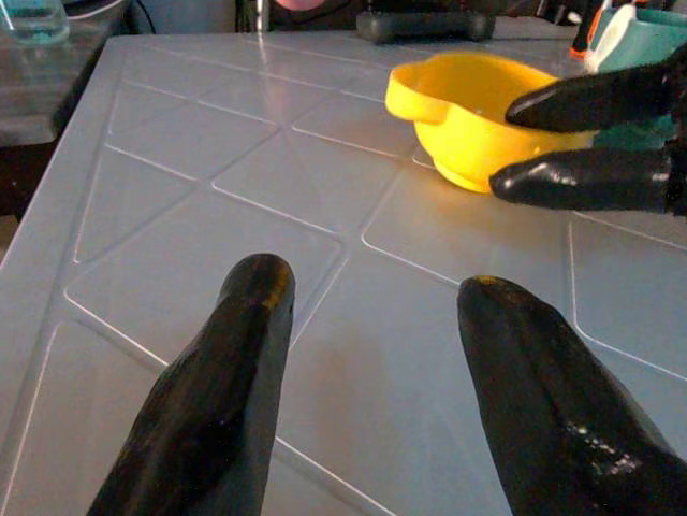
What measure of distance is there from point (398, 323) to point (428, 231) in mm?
71

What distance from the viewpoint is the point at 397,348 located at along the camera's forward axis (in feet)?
0.539

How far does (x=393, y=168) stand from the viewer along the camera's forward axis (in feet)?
0.943

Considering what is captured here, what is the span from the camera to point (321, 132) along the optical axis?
1.084ft

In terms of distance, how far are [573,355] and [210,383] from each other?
56 millimetres

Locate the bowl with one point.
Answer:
[478, 113]

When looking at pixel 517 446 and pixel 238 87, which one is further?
pixel 238 87

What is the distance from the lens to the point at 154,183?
0.854 ft

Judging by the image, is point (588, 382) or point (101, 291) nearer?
point (588, 382)

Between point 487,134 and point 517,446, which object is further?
point 487,134

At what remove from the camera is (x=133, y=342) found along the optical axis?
0.161m

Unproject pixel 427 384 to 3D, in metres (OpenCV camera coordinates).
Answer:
(0.029, 0.045, 0.152)

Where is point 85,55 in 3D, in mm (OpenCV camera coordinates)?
(-296, -226, 493)

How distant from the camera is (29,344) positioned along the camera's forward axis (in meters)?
0.159

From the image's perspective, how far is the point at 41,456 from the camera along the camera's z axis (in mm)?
125

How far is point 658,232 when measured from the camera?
0.238m

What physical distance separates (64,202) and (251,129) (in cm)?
14.2

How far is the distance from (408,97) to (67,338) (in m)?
0.189
